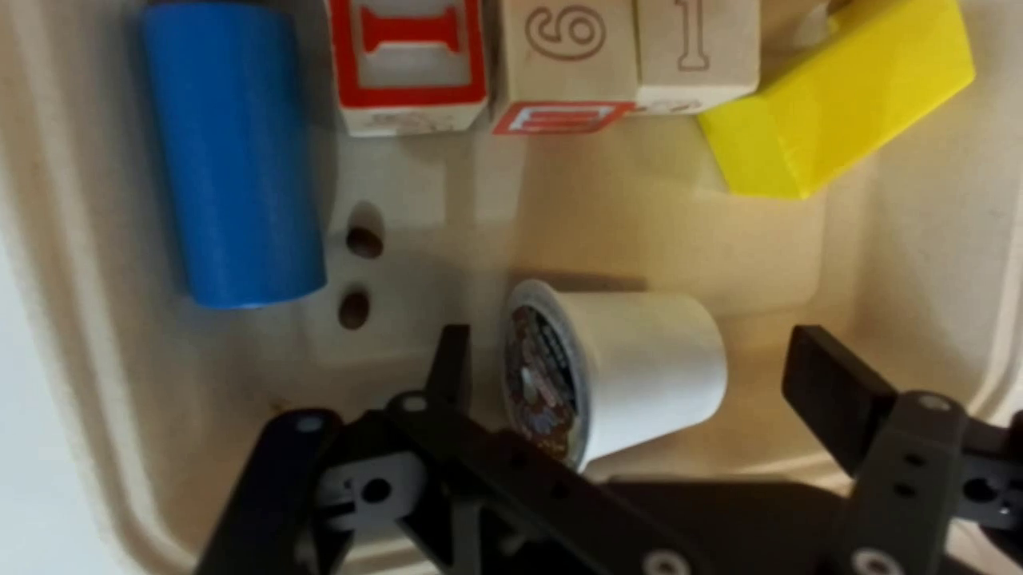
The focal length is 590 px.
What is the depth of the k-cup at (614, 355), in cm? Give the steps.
Real size ≈ 3.9 cm
Edges: (603, 456), (621, 292)
Size in pixels = √((621 - 603)² + (456 - 292)²) = 165 px
Depth = focal length × real size / size in pixels = 590 × 3.9 / 165 = 13.9 cm
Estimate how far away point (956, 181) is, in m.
0.17
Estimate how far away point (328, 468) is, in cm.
9.9
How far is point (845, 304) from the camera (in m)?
0.20
